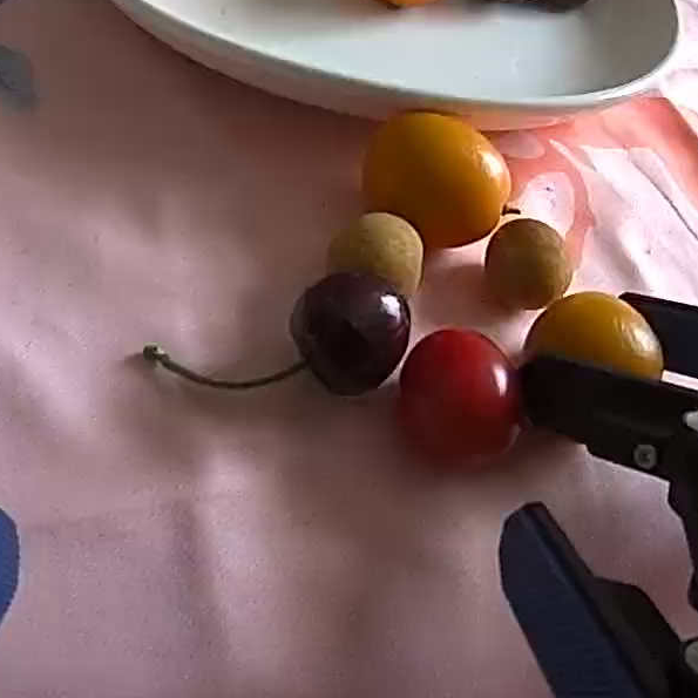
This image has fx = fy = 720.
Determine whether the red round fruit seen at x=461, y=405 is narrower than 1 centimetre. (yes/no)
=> No
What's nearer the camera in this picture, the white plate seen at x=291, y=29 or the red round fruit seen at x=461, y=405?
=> It's the red round fruit.
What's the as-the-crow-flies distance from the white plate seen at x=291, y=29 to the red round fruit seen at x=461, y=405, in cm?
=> Roughly 15.3 centimetres.
